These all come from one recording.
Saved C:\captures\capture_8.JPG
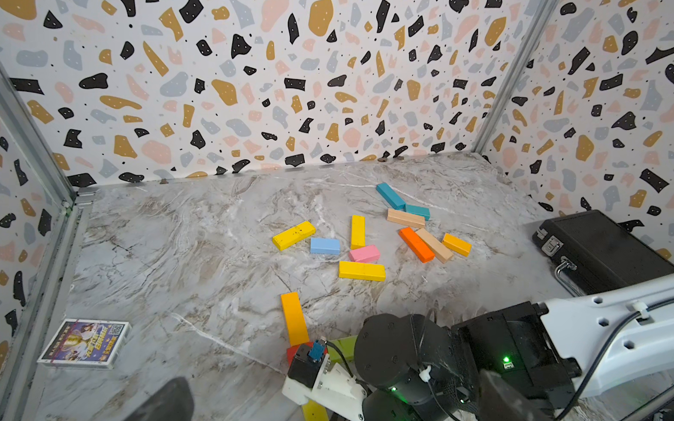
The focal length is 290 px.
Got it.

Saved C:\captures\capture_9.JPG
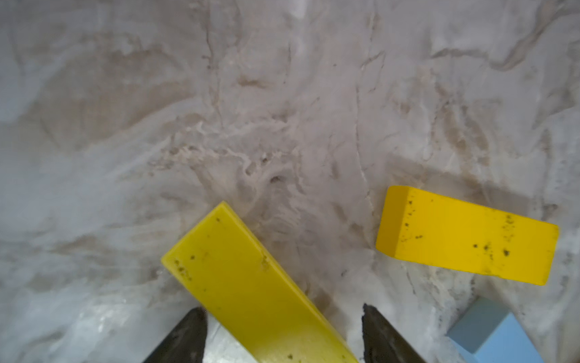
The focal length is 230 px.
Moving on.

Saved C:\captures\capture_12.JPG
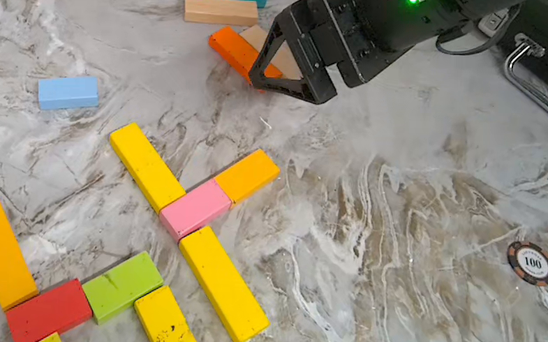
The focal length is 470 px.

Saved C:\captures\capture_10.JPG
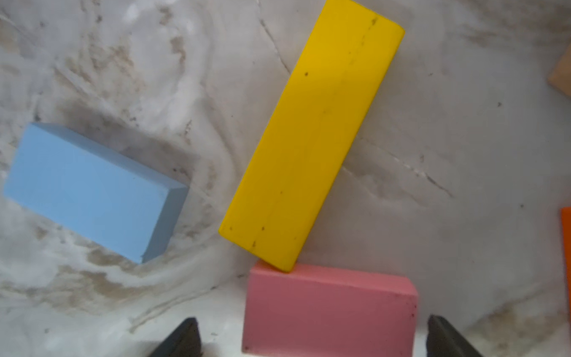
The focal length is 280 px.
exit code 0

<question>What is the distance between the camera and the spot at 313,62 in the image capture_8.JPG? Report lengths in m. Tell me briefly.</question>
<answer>Roughly 0.679 meters.</answer>
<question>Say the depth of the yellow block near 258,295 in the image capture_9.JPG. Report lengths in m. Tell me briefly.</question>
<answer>Maybe 0.090 meters.</answer>
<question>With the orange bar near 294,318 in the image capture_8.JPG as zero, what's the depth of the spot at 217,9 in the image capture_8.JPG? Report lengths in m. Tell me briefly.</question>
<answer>0.092 meters more distance.</answer>
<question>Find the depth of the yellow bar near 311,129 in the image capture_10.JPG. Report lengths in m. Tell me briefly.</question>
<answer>Approximately 0.098 meters.</answer>
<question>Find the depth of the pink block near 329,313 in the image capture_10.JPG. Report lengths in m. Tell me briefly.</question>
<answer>0.099 meters, roughly.</answer>
